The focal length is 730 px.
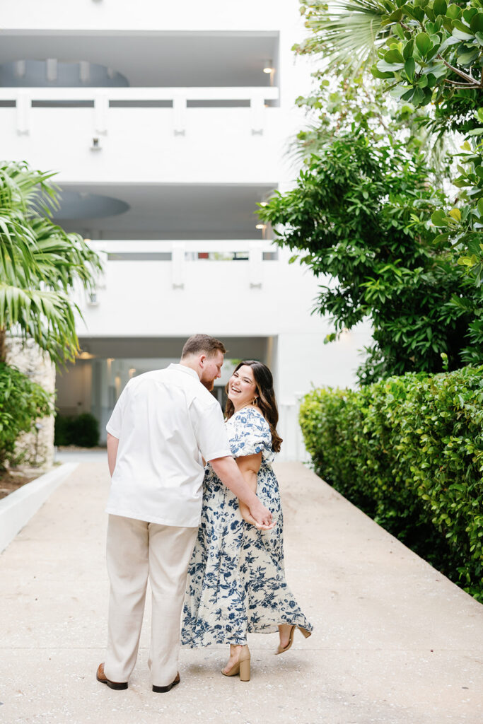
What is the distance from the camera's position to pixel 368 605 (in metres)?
4.87

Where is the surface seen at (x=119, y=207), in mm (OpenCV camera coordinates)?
(-2836, -3582, 17000)

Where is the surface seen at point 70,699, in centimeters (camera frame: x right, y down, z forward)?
(-78, 154, 335)

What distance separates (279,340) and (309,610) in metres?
9.94

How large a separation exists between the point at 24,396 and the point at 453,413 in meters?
4.86

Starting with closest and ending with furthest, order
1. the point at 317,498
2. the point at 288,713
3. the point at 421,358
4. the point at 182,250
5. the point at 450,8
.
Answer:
the point at 288,713, the point at 450,8, the point at 421,358, the point at 317,498, the point at 182,250

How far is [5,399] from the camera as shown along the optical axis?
769 centimetres

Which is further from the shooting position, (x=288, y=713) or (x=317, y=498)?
(x=317, y=498)

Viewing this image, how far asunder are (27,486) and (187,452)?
5.76 m

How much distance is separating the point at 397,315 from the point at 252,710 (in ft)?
16.6

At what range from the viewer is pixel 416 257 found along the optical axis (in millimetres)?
7723

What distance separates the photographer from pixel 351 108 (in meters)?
10.2

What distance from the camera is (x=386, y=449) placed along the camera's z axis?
679cm

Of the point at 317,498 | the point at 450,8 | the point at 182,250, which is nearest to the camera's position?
the point at 450,8

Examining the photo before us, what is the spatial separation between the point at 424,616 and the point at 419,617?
0.11 feet

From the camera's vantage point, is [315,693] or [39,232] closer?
[315,693]

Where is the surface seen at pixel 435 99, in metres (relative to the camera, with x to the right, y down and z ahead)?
(1.31, -1.77, 4.95)

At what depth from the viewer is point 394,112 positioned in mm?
9406

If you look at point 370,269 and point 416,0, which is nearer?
point 416,0

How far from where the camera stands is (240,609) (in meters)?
3.46

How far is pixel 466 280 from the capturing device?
244 inches

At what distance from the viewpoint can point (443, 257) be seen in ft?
25.9

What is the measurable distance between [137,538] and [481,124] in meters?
5.13
